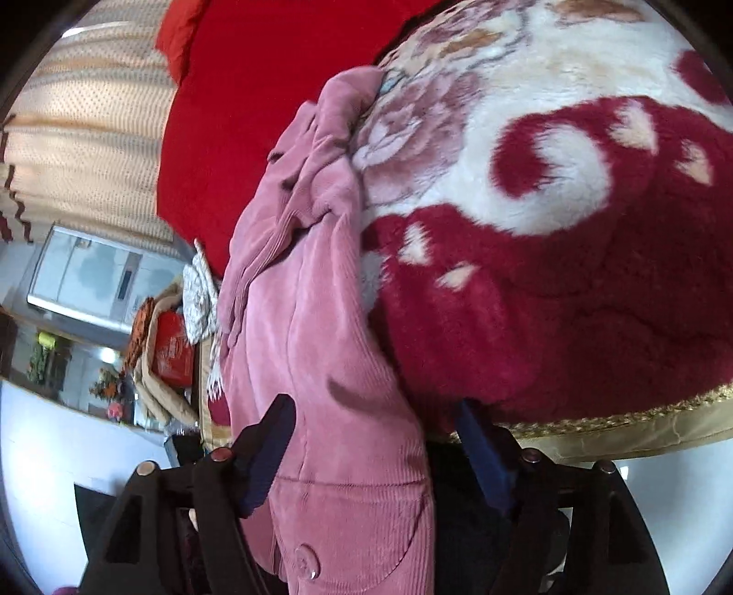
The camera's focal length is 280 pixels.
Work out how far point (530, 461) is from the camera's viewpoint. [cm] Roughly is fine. 7 cm
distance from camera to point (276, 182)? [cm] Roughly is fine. 25 cm
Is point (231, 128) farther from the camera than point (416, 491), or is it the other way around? point (231, 128)
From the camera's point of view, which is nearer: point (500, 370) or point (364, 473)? point (500, 370)
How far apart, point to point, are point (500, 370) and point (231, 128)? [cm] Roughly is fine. 76 cm
